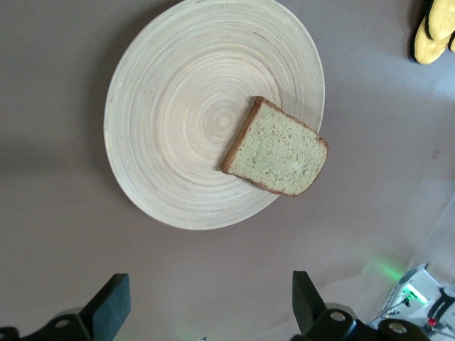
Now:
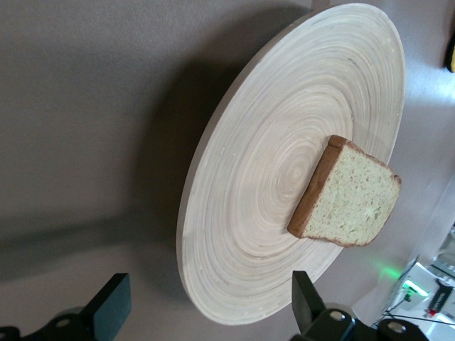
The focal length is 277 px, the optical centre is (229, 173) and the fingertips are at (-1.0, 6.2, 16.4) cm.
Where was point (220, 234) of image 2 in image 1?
[148, 147]
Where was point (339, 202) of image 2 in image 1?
[262, 151]
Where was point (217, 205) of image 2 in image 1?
[141, 123]
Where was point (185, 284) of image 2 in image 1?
[110, 166]
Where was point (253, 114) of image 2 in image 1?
[165, 62]
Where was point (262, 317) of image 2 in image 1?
[188, 228]
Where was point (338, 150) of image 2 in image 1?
[258, 106]
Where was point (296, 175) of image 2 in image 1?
[224, 122]
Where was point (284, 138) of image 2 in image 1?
[205, 88]
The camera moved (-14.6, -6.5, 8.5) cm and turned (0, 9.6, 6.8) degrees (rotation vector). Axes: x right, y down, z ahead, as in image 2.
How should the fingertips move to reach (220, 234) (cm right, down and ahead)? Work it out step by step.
Same point in image 1: (148, 147)
Lens distortion: small
Corrected for the turn = (148, 147) rotated by (0, -9.6, -6.8) degrees = (92, 159)
Shift in x = 92 - 220 = -128 px
Pixels from centre = 92 - 229 = -137 px
Depth = (focal length * move right - pixels from centre * move ahead) / shift = (277 * (-14.6) - (-137) * 8.5) / (-128) = (-4044.2 - (-1164.5)) / (-128) = -2879.7 / (-128) = 22.5 cm
Right of the camera = (x - centre x) * depth / focal length = (220 - 229) * 22.5 / 277 = -0.7 cm
Down from the camera = (y - centre y) * depth / focal length = (234 - 173) * 22.5 / 277 = 5.0 cm
From the fingertips = (right, down, depth) - fingertips = (-0.7, 5.0, 22.5) - (-1.0, 6.2, 16.4) = (0.3, -1.2, 6.1) cm
Between the fingers? no
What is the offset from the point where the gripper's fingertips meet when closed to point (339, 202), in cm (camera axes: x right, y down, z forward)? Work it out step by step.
Same point in image 1: (262, 151)
Lens distortion: small
Corrected for the turn = (262, 151) rotated by (0, -9.6, -6.8) degrees = (213, 150)
Shift in x = 213 - 339 = -126 px
Pixels from centre = 213 - 229 = -16 px
Depth = (focal length * move right - pixels from centre * move ahead) / shift = (277 * (-14.6) - (-16) * 8.5) / (-126) = (-4044.2 - (-136)) / (-126) = -3908.2 / (-126) = 31.0 cm
Right of the camera = (x - centre x) * depth / focal length = (339 - 229) * 31.0 / 277 = 12.3 cm
Down from the camera = (y - centre y) * depth / focal length = (202 - 173) * 31.0 / 277 = 3.2 cm
From the fingertips = (right, down, depth) - fingertips = (12.3, 3.2, 31.0) - (-1.0, 6.2, 16.4) = (13.3, -3.0, 14.6) cm
Between the fingers? no
